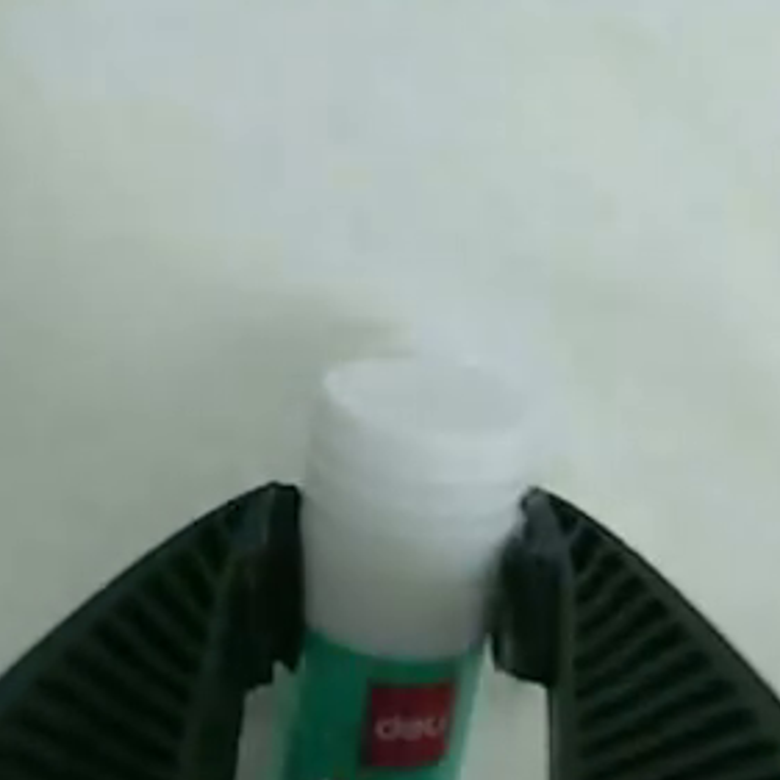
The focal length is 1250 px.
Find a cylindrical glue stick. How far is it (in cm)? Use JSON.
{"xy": [420, 470], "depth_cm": 12.2}
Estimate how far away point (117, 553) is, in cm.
15.9
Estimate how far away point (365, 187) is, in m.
0.137
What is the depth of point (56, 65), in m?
0.139
